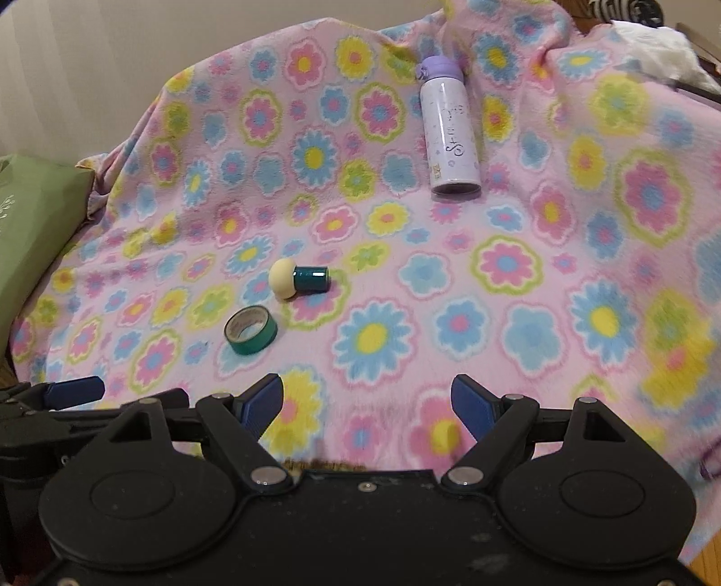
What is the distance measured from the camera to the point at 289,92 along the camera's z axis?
38.3 centimetres

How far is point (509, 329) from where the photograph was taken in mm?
235

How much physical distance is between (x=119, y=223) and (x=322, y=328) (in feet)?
1.555

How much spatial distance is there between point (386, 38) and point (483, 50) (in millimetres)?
138

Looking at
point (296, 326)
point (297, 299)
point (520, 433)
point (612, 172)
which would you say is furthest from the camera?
point (297, 299)

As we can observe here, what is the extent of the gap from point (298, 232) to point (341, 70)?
0.229 m

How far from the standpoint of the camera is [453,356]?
23.4 cm

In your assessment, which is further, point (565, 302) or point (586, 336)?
point (565, 302)

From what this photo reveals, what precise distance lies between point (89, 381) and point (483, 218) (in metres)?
0.398

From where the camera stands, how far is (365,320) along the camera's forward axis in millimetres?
279

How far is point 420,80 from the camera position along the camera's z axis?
37.7 centimetres

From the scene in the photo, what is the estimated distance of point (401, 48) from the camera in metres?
0.367

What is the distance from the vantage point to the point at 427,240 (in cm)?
34.4

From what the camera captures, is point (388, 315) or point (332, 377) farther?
point (388, 315)

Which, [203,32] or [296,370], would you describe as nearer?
[296,370]

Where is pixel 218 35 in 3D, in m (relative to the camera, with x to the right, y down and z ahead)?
(-0.230, -0.401, 0.354)

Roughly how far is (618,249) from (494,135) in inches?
9.15

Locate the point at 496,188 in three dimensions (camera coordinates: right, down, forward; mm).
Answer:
(153, -132, 368)

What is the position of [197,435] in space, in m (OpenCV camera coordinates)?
(-0.049, 0.039, 0.081)

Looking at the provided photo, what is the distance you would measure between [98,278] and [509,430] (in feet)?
1.877

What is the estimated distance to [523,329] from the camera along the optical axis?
231 mm

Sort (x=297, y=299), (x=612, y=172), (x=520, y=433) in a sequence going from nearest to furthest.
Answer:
(x=520, y=433), (x=612, y=172), (x=297, y=299)

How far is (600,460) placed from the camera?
0.170ft
